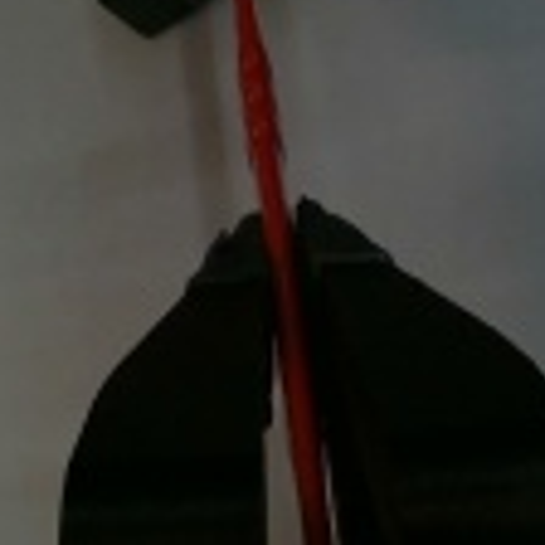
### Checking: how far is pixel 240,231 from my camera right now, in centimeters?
12.4 cm

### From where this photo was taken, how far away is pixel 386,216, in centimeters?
22.9 cm

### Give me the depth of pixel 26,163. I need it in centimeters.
25.7 cm

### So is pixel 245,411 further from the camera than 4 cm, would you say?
yes

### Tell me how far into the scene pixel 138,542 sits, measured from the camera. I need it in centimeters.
7.3 cm

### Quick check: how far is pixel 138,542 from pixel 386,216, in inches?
6.5 in

